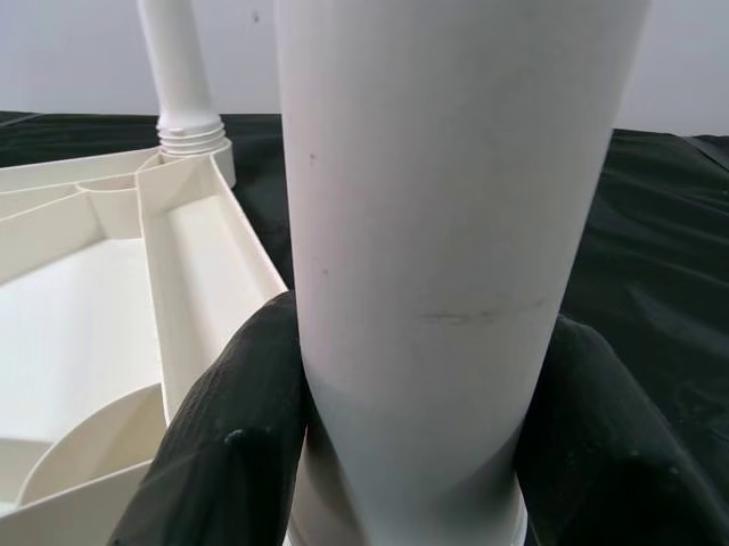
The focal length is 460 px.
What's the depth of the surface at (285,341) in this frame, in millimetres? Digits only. 69
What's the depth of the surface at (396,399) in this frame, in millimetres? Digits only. 59
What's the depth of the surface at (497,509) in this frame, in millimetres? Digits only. 72
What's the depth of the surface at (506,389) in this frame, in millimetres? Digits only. 60
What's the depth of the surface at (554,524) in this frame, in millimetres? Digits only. 63
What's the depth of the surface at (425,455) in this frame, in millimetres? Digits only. 62
